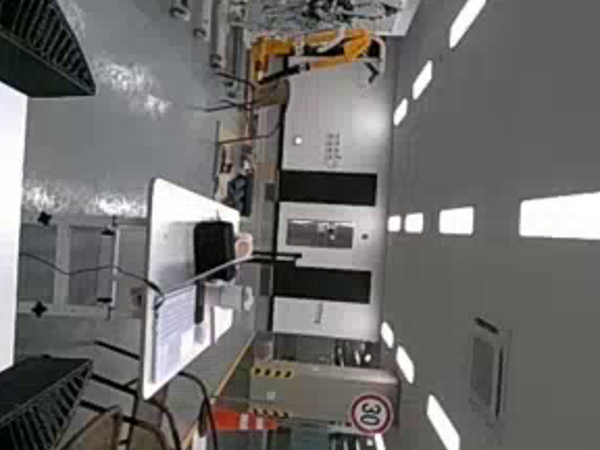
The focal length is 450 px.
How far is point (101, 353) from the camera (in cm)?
242.8
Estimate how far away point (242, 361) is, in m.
7.36
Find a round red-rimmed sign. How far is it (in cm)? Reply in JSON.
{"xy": [371, 413], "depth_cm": 470.7}
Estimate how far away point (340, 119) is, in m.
9.20
